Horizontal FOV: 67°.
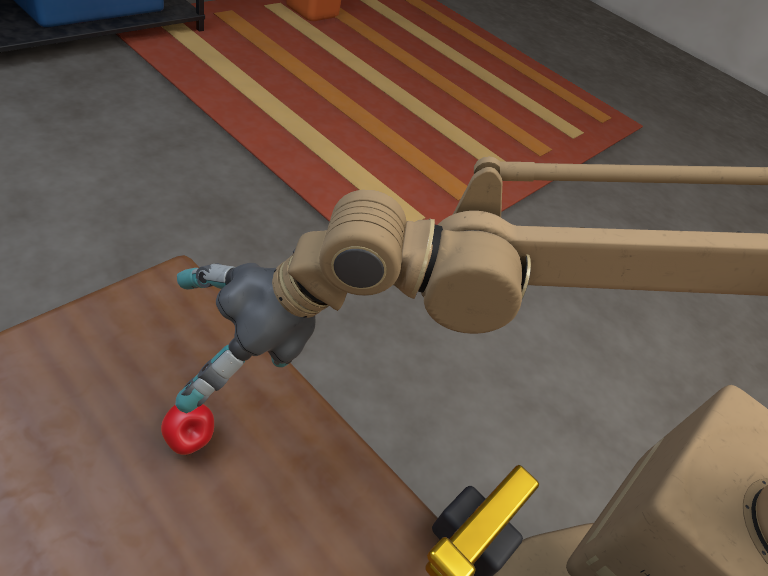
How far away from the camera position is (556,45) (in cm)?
403.2

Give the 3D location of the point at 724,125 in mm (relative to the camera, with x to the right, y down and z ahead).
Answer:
(2205, -1052, 3755)

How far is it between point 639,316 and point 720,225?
100.0cm

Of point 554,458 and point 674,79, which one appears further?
point 674,79

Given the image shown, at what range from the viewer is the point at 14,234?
1.886m

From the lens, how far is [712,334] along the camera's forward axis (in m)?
2.331

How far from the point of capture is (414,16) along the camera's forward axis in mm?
3766

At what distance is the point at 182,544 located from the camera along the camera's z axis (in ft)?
2.172

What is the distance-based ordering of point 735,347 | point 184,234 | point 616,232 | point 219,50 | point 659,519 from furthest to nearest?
point 219,50 → point 735,347 → point 184,234 → point 659,519 → point 616,232

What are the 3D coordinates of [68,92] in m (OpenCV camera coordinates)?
(-1.333, -0.826, 2.450)

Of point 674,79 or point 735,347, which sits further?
point 674,79

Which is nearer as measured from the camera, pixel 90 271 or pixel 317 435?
pixel 317 435

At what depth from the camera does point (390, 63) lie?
3.246 metres

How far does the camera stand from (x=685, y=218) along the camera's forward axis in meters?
2.880

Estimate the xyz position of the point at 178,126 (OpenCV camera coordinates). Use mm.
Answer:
(-873, -686, 2463)

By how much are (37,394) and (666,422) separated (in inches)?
74.45

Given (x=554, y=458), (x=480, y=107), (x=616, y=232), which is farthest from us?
(x=480, y=107)

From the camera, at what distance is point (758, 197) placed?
3199 millimetres

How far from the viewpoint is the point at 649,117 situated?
3.581 metres

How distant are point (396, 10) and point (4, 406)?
365.7 centimetres

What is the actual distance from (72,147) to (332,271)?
7.041ft

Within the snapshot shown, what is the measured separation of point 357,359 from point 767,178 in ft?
4.810

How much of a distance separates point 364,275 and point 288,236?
67.70 inches
